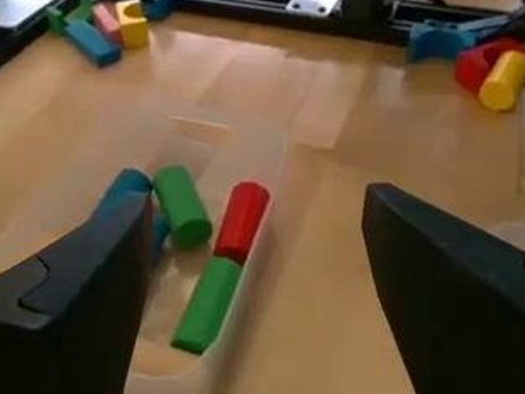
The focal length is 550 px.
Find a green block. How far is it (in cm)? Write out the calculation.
Pixel: (214, 291)
Opposite edges: (188, 350), (229, 259)
Size in pixels = sqrt((229 - 188)**2 + (350 - 259)**2) = 100 px
Real size ~ 6.2 cm
Depth = focal length * real size / size in pixels = 550 * 6.2 / 100 = 34.1 cm
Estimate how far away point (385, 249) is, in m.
0.10
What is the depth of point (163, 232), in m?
0.38
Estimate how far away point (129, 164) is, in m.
0.48
